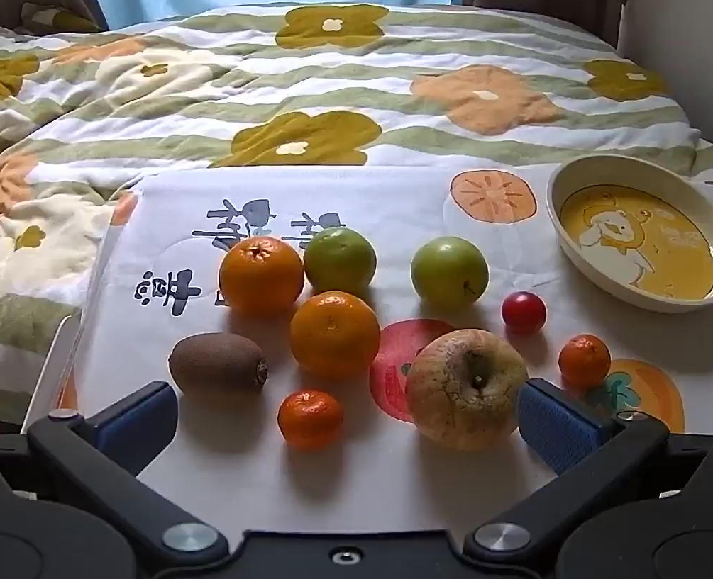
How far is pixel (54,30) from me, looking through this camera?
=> 1.318 m
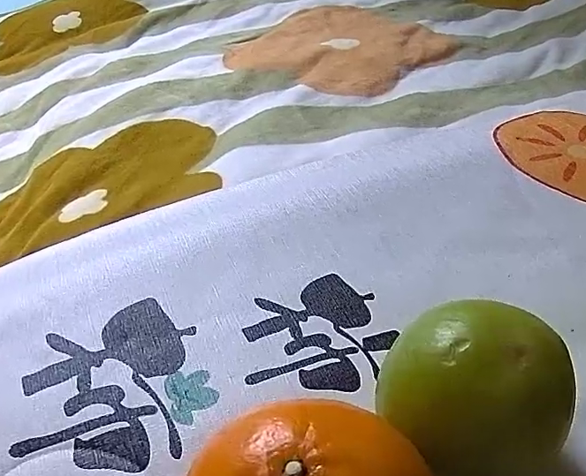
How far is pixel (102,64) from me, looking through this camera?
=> 0.849 m
